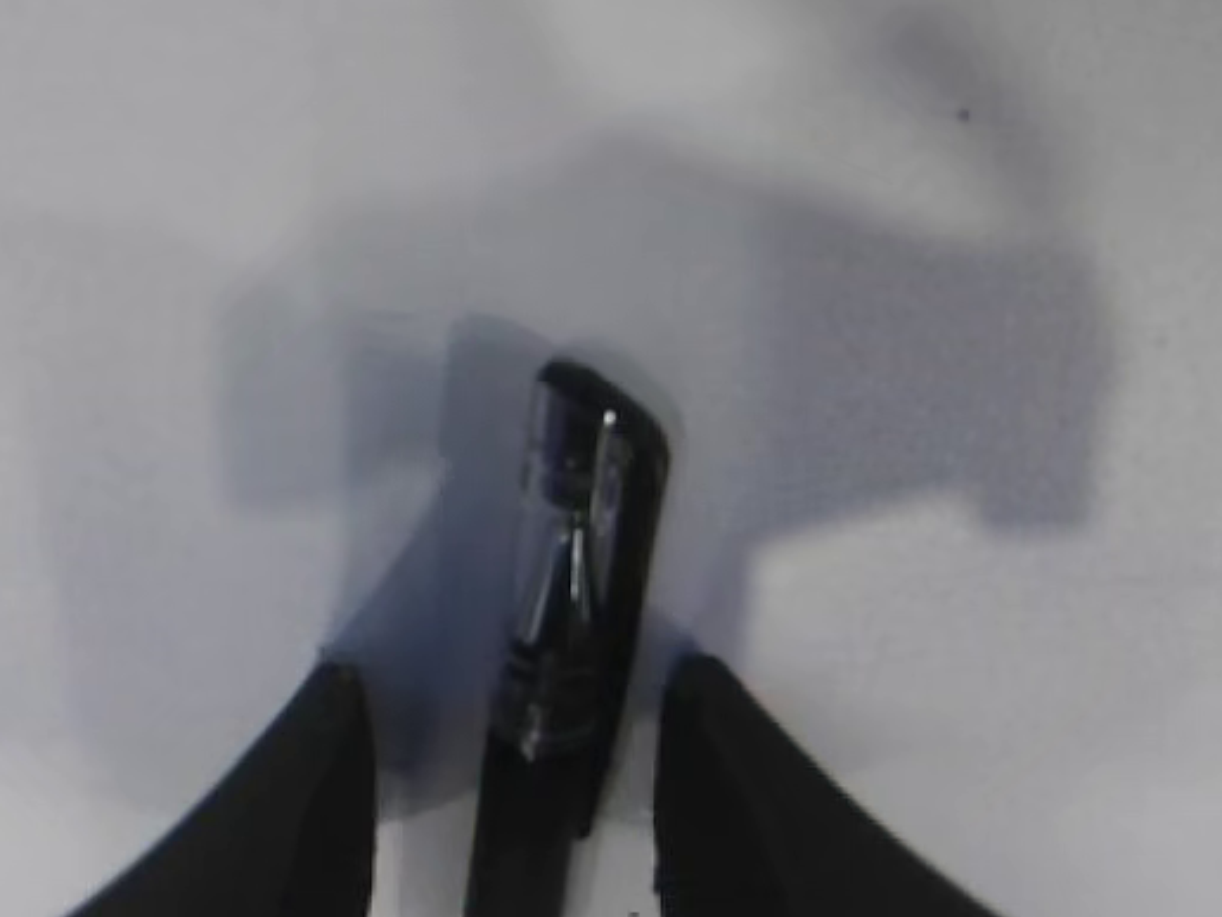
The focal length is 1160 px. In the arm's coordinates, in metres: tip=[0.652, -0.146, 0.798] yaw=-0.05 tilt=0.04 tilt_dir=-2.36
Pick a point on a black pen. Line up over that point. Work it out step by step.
Black pen: pixel (574, 569)
Spot straight below the gripper: (507, 696)
Offset right in the image ≈ 0.006 m
Offset up in the image ≈ 0.020 m
Image right, in the arm's axes = (cos(yaw), sin(yaw)) = (cos(-0.05), sin(-0.05)) = (0.999, -0.050)
Image up, in the arm's axes = (-sin(yaw), cos(yaw)) = (0.050, 0.999)
Move = offset right · image right + offset up · image up = 0.006 · (0.999, -0.050) + 0.020 · (0.050, 0.999) = (0.007, 0.020) m
Goal = tip + move = (0.652, -0.146) + (0.007, 0.020) = (0.659, -0.126) m
Distance to move = √(0.007² + 0.020²) = 0.021 m
Lined up to begin with (within 0.02 m)? 0.021 ≥ 0.02, so no
